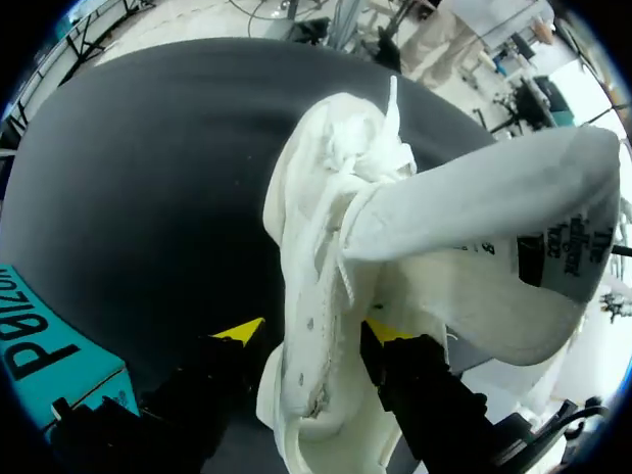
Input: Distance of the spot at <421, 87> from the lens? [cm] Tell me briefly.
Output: Depth: 23.0 centimetres.
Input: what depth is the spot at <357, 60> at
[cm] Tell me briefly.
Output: About 21.0 centimetres.
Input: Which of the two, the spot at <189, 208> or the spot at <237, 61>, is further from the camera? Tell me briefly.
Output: The spot at <237, 61> lies farther out.
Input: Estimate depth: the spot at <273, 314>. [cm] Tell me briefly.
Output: The spot at <273, 314> sits about 15.4 centimetres away.
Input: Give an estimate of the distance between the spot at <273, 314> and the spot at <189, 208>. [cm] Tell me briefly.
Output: It's about 10.5 centimetres.
